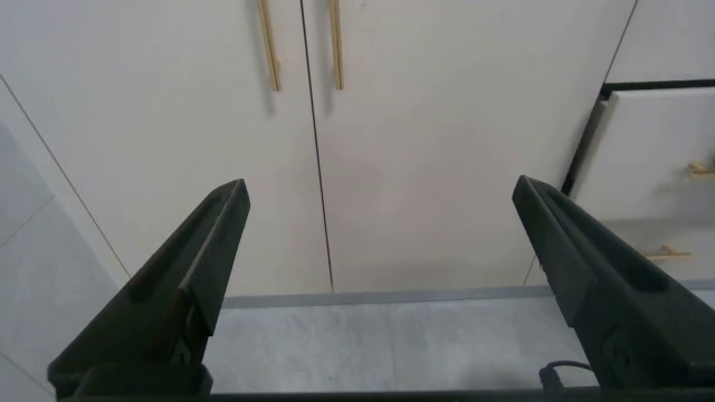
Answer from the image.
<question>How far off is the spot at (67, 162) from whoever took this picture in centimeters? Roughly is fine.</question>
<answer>The image puts the spot at (67, 162) at a depth of 52 cm.</answer>
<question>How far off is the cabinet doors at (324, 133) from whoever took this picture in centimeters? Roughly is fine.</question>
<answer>The image puts the cabinet doors at (324, 133) at a depth of 52 cm.</answer>
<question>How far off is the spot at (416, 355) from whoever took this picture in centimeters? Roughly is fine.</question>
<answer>The image puts the spot at (416, 355) at a depth of 75 cm.</answer>
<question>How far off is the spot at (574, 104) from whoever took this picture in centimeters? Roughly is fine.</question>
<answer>The image puts the spot at (574, 104) at a depth of 51 cm.</answer>
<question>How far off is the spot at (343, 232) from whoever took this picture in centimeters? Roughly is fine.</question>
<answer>The image puts the spot at (343, 232) at a depth of 64 cm.</answer>
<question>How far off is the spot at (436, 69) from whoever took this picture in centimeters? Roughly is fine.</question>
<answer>The image puts the spot at (436, 69) at a depth of 47 cm.</answer>
